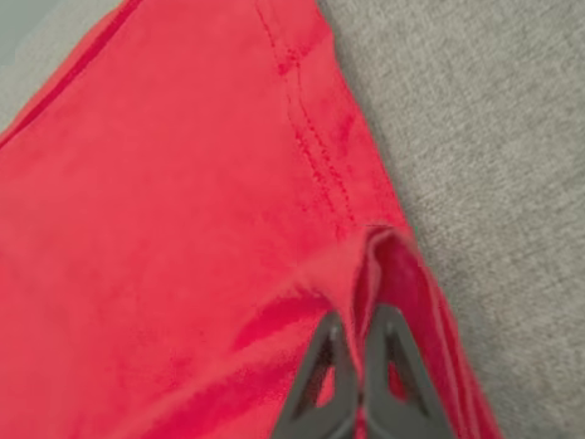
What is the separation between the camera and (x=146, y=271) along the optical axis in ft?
0.555

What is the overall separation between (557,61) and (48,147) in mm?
170

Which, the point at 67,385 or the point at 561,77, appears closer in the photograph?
the point at 561,77

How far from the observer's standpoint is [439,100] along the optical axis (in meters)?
0.134

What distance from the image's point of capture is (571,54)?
0.389ft

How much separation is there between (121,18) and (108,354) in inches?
4.60

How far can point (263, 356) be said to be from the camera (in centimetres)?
13.1

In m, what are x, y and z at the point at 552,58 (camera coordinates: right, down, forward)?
(0.051, -0.032, 0.121)

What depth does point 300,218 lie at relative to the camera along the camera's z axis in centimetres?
14.3

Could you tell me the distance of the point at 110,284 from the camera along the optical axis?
176 millimetres

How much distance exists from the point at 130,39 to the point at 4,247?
0.081 metres

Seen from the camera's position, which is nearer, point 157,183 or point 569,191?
point 569,191

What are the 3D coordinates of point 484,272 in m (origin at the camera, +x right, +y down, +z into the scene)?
(0.036, 0.010, 0.115)

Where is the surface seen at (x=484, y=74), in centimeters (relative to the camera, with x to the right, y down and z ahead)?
(4.0, -3.0, 12.9)

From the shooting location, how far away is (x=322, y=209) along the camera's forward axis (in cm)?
14.0

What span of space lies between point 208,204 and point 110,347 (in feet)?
0.154

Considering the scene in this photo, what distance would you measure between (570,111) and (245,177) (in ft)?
0.257

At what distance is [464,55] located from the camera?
0.440ft

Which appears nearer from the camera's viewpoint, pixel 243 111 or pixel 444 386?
pixel 444 386

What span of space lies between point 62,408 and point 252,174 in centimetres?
8.5

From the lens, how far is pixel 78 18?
0.268 meters
